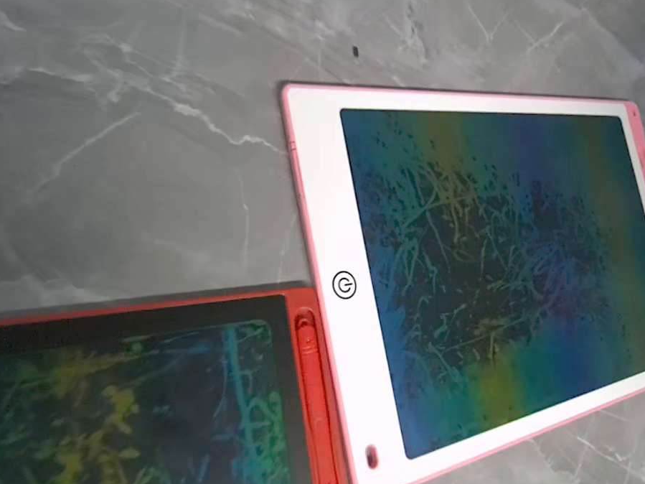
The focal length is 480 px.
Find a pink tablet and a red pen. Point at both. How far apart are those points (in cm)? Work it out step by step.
Pink tablet: at (504, 306), depth: about 27.2 cm
Red pen: at (318, 408), depth: about 21.4 cm
Offset in the image plane: about 10.7 cm
Depth offset = 27.2 - 21.4 = 5.8 cm
Distance = sqrt(offset in the image plane^2 + depth offset^2) = sqrt(10.7^2 + 5.8^2) = 12.2 cm
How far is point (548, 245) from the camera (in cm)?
29.5
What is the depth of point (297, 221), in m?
0.226
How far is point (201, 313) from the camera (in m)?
0.198
